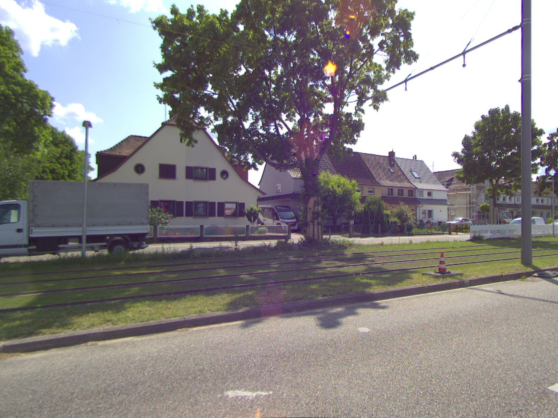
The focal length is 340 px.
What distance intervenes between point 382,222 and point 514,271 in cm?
2148

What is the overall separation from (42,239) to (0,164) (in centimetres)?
1181

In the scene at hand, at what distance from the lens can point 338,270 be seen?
31.2ft

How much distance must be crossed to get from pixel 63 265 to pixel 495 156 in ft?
93.0

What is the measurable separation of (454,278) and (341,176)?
29.1m

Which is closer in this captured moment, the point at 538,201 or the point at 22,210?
the point at 22,210

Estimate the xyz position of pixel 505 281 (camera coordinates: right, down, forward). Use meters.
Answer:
(5.50, 1.68, 7.94)

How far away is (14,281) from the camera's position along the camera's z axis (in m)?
8.45

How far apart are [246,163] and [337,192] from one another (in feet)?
43.3

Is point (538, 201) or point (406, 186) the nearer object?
point (406, 186)

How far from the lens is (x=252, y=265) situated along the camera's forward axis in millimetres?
10755

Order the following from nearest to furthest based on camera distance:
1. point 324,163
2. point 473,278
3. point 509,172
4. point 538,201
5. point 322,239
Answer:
point 473,278, point 322,239, point 509,172, point 324,163, point 538,201

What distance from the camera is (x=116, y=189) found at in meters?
13.6

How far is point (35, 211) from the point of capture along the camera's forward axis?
1242 centimetres

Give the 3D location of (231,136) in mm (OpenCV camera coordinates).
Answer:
(-2387, -3580, 17799)

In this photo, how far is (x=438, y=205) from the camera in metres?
48.3

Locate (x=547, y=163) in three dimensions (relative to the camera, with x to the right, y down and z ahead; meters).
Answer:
(28.66, -4.63, 34.74)

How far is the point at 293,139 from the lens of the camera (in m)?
17.7

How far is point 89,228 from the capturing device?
13.1 meters

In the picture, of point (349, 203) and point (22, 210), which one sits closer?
point (22, 210)

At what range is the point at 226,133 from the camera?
1762 cm

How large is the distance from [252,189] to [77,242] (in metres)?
18.9

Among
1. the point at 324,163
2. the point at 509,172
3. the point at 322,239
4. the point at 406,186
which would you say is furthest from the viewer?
the point at 406,186
